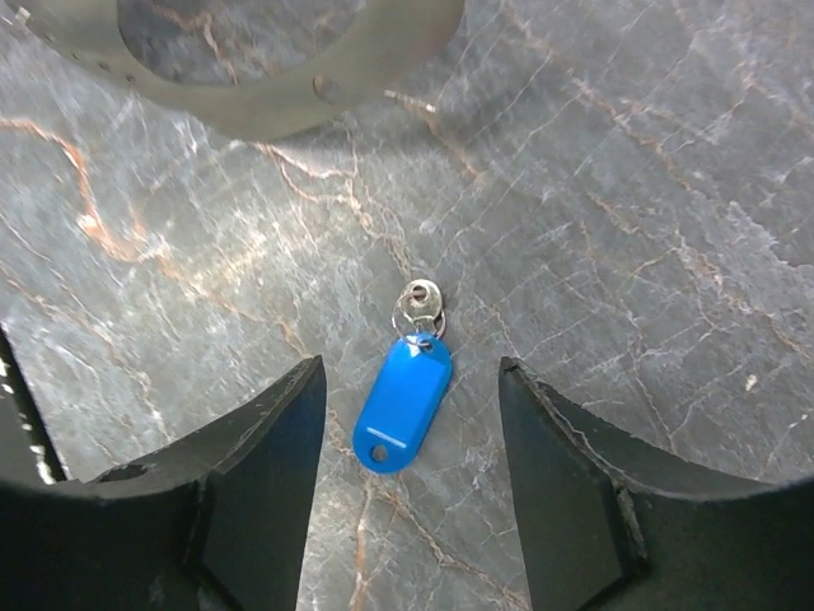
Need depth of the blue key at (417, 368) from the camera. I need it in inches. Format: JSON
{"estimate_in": 7.1}
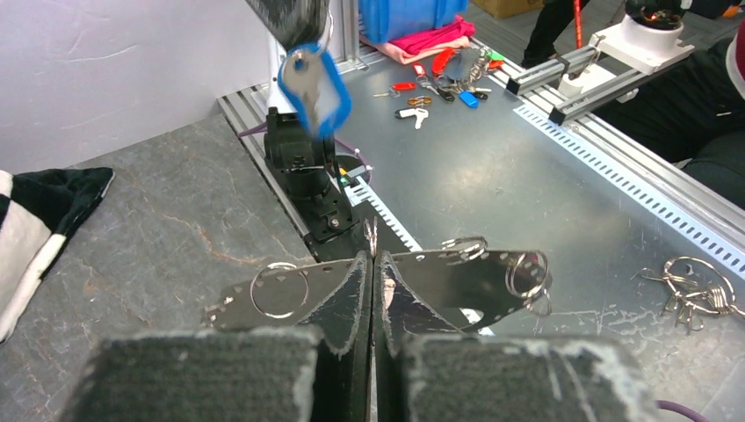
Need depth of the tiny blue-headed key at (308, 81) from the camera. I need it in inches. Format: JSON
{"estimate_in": 5.0}
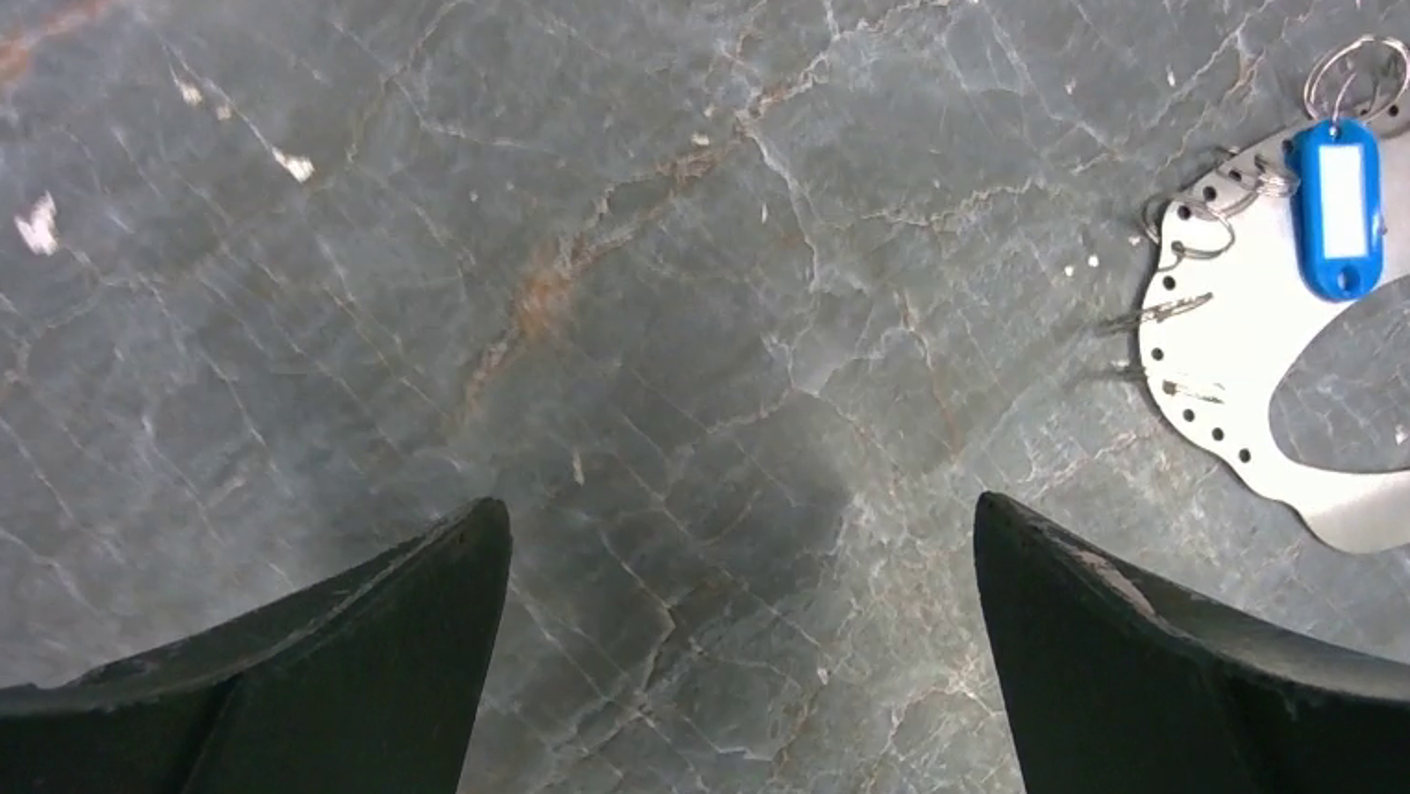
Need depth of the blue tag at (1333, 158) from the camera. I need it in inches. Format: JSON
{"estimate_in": 8.2}
